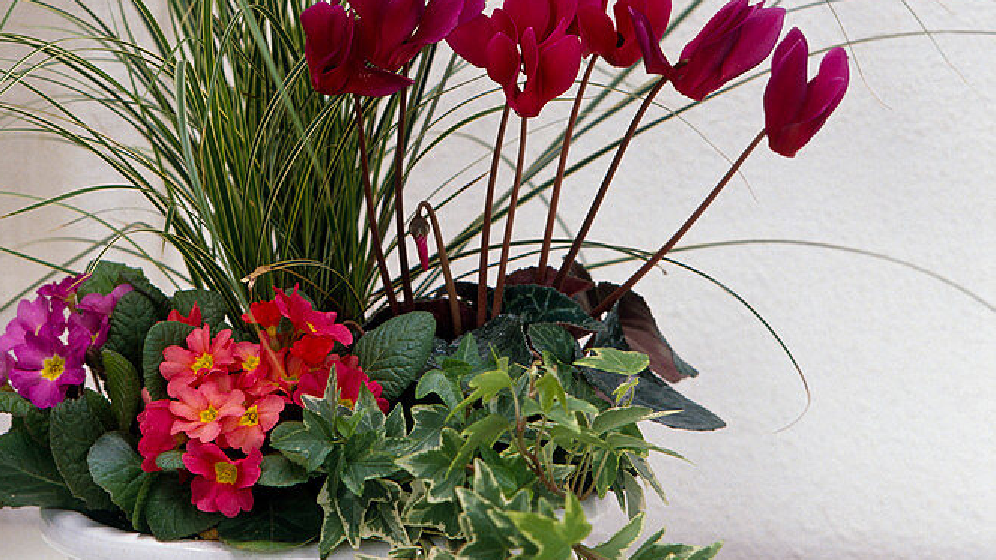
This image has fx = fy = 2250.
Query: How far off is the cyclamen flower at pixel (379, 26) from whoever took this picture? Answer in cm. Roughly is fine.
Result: 88 cm.
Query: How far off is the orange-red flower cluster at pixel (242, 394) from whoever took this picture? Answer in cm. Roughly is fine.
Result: 89 cm.
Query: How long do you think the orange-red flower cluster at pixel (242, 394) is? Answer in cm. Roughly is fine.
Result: 10 cm.
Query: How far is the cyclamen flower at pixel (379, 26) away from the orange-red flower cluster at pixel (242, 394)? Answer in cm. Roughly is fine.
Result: 16 cm.
